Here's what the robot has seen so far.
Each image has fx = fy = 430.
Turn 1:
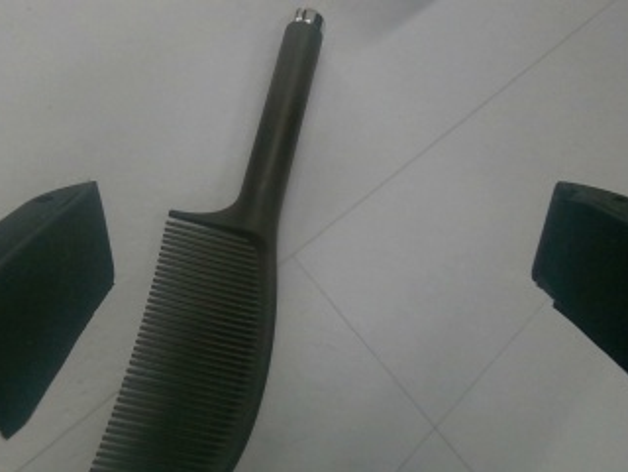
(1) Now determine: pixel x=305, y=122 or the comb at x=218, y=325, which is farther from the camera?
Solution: pixel x=305, y=122
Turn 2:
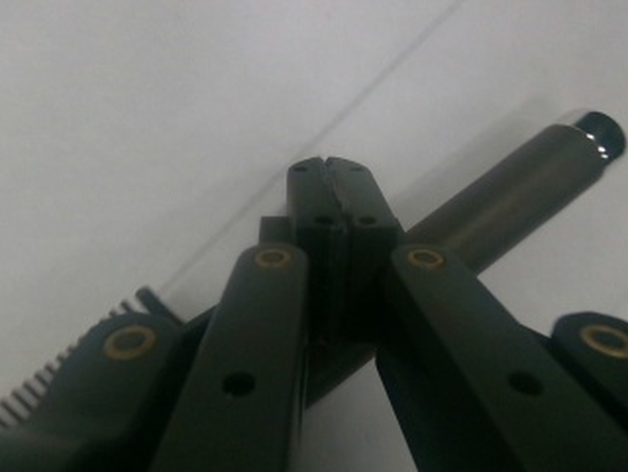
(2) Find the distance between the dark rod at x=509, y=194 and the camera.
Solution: around 4.0 inches
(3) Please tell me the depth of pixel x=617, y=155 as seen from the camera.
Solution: around 4.4 inches
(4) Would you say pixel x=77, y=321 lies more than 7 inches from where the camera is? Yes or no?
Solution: no
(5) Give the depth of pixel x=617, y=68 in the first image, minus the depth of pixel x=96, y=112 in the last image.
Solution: 6.3 inches
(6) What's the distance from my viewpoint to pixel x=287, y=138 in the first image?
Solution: around 7.5 inches
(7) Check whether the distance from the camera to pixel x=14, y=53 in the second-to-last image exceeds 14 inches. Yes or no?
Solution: no
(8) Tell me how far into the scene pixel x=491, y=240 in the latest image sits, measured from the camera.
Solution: around 3.8 inches
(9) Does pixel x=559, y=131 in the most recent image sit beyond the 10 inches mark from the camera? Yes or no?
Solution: no
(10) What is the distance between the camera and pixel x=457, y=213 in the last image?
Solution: around 3.9 inches
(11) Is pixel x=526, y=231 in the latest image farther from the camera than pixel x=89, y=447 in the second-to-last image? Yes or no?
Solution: no
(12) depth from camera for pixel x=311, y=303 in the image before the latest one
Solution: around 7.1 inches
